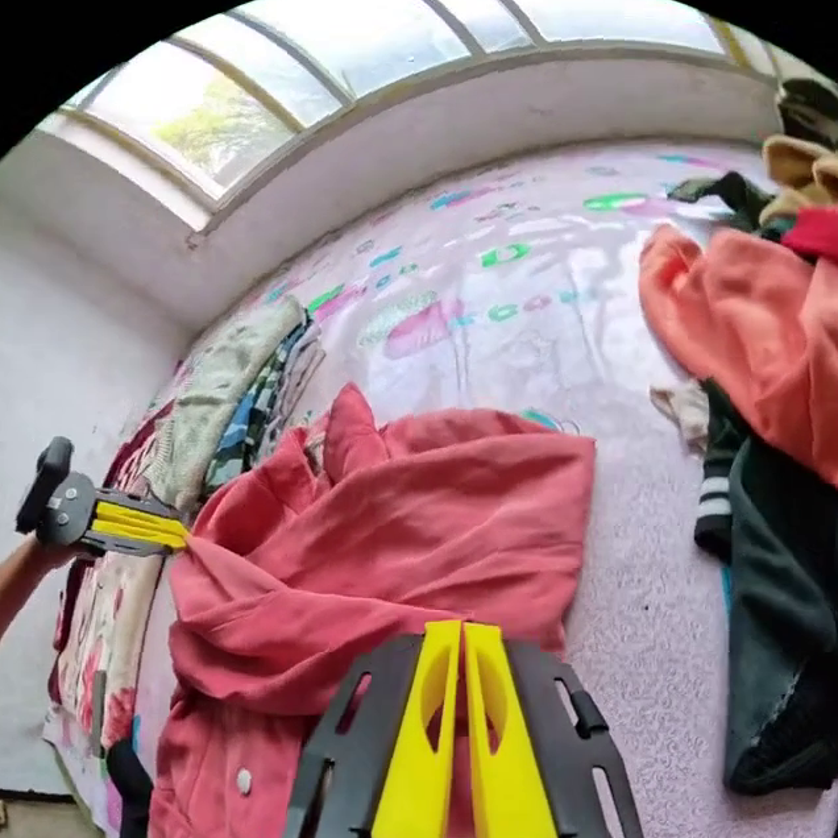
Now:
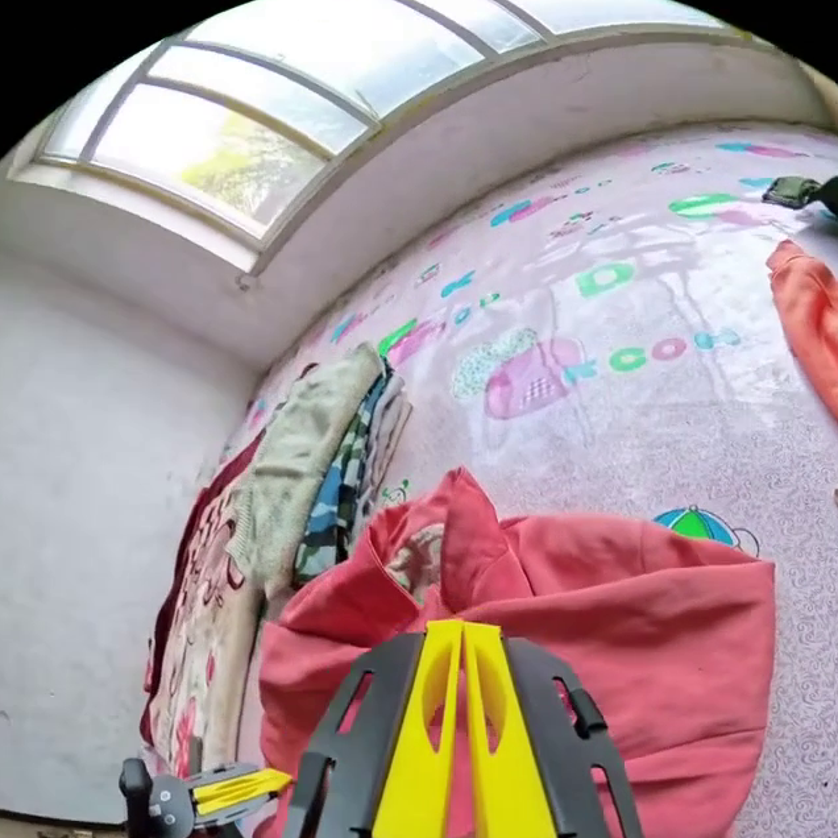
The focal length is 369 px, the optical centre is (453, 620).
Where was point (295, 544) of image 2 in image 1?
[207, 460]
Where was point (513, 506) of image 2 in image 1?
[390, 418]
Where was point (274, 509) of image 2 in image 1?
[192, 431]
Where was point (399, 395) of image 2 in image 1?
[315, 342]
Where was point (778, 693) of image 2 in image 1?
[592, 534]
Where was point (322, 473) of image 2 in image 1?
[237, 399]
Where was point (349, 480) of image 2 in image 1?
[260, 405]
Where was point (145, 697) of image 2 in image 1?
[54, 654]
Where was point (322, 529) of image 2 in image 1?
[231, 444]
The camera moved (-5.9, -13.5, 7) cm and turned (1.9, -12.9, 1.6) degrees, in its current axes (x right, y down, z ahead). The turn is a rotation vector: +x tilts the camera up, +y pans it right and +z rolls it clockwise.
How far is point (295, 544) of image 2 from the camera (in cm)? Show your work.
In image 1: (207, 460)
Lens distortion: too large to triangulate
Estimated depth ~ 58.0 cm
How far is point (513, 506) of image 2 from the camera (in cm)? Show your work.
In image 1: (390, 418)
Lens distortion: too large to triangulate
Estimated depth ~ 44.1 cm
